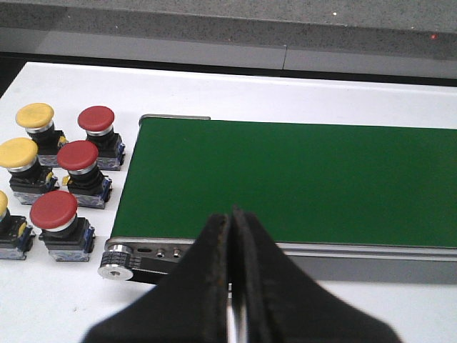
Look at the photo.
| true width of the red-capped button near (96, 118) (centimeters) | 3.7 |
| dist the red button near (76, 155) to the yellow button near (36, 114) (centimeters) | 7.9 |
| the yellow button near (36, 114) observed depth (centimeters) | 37.4 |
